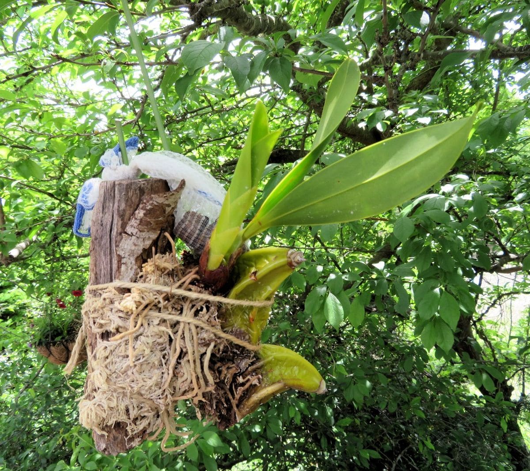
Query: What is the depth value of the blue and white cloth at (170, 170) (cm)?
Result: The blue and white cloth at (170, 170) sits about 37.5 cm away.
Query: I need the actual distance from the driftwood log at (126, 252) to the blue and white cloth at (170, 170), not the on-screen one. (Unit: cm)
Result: I get 7.2 cm.
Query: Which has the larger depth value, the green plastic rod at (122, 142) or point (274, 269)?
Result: the green plastic rod at (122, 142)
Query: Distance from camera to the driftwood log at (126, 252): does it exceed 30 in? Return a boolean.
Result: false
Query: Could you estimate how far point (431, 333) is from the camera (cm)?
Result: Around 58.3 cm.
